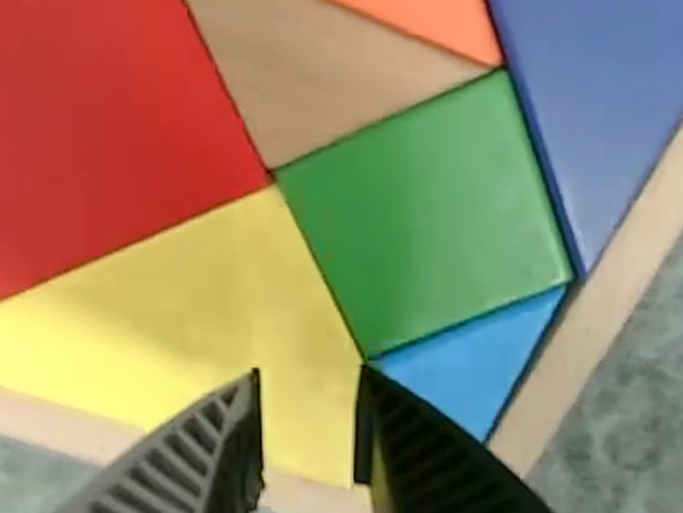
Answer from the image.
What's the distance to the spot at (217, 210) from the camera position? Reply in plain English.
I'd estimate 11 cm.
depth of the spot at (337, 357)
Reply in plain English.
I'd estimate 13 cm.
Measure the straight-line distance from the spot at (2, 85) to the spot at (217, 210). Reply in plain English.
Roughly 3 cm in a straight line.
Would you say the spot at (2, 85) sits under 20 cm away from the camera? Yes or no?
yes
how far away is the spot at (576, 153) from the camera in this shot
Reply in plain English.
It's about 11 cm away.
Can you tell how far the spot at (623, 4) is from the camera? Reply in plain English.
10 cm.
